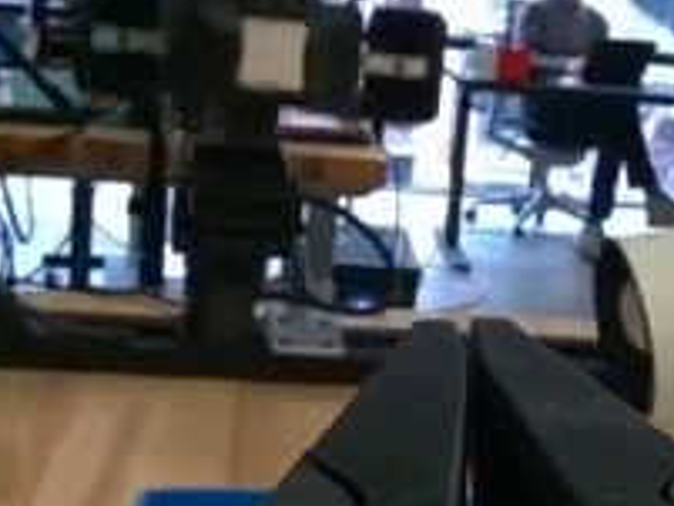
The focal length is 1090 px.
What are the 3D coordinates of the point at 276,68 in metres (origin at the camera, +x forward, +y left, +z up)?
(0.513, 0.028, 0.088)

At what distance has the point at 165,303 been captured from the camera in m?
0.87

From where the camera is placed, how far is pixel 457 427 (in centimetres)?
8.2

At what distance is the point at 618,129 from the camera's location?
149.68 inches

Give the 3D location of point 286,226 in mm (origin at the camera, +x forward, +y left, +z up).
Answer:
(731, 33, 19)

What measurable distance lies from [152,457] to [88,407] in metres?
0.08

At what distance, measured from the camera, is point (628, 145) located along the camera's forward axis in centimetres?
380.6

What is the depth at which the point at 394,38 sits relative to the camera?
0.57 m

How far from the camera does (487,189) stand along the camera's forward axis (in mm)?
3958

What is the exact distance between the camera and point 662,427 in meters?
0.61

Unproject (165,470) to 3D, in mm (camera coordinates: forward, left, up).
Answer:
(615, 94, -120)

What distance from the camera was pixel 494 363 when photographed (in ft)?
0.31

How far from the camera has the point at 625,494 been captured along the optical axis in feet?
0.23
